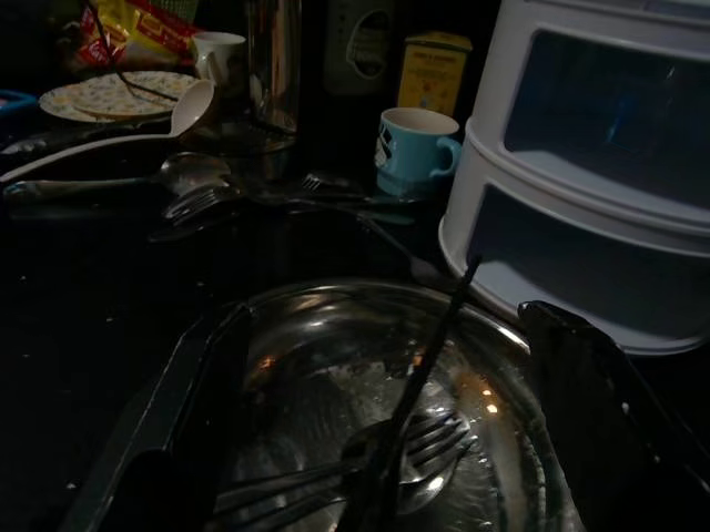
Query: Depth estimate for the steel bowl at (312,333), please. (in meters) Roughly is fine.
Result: Roughly 0.26 meters from the viewpoint.
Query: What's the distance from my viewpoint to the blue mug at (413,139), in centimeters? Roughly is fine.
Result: 45 centimeters, roughly.
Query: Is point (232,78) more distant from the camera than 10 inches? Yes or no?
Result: yes
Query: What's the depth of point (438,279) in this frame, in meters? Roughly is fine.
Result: Close to 0.38 meters.
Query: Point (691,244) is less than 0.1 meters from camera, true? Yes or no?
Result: no
